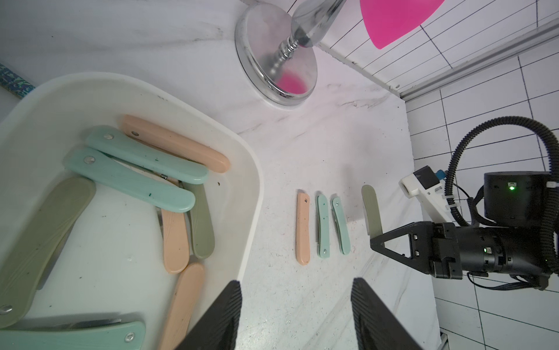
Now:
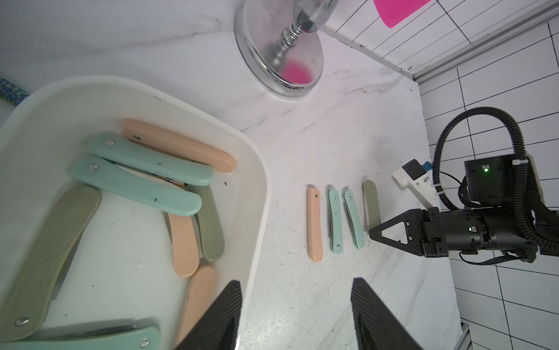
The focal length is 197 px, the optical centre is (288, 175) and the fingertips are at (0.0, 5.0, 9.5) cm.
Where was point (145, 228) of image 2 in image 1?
[136, 223]
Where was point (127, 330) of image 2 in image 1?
[113, 324]
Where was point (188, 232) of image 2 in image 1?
[179, 228]
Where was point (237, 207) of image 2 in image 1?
[229, 207]
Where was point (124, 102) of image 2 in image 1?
[126, 99]
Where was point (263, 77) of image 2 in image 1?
[259, 85]
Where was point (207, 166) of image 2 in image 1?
[202, 165]
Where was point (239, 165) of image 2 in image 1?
[233, 166]
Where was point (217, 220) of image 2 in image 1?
[209, 218]
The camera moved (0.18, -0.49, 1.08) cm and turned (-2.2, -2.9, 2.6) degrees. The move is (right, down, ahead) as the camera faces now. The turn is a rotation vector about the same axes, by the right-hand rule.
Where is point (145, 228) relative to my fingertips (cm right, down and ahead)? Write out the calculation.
Match in image 1: (136, 223)
Lens distortion: small
With the camera's turn undone = (136, 223) rotated by (2.2, 2.9, -2.6) degrees = (155, 220)
Shift in x = 155 - 145 = 10 px
Pixels from centre = 155 - 288 = -133 px
Depth = (focal length * move right - pixels from centre * move ahead) / shift = (197 * 0.18 - (-133) * 1.08) / 10 = (35.46 - (-143.64)) / 10 = 179.1 / 10 = 17.9 cm
Right of the camera ≈ -13.1 cm
Down from the camera ≈ 4.6 cm
From the fingertips = (right, down, depth) - fingertips = (-13.1, 4.6, 17.9) - (0.0, 5.0, 9.5) = (-13.1, -0.4, 8.4) cm
If I closed now, would that point be between the fingertips? no
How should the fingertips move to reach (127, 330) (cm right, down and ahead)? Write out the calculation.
Match in image 1: (113, 324)
Lens distortion: small
With the camera's turn undone = (113, 324) rotated by (2.2, 2.9, -2.6) degrees = (141, 314)
Shift in y = 314 - 330 = -16 px
Pixels from centre = 314 - 175 = 139 px
Depth = (focal length * move down - pixels from centre * move ahead) / shift = (197 * (-0.49) - 139 * 1.08) / (-16) = (-96.53 - 150.12) / (-16) = -246.65 / (-16) = 15.4 cm
Right of the camera ≈ -12.7 cm
Down from the camera ≈ 11.4 cm
From the fingertips = (right, down, depth) - fingertips = (-12.7, 11.4, 15.4) - (0.0, 5.0, 9.5) = (-12.7, 6.4, 5.9) cm
If I closed now, would that point be between the fingertips? no
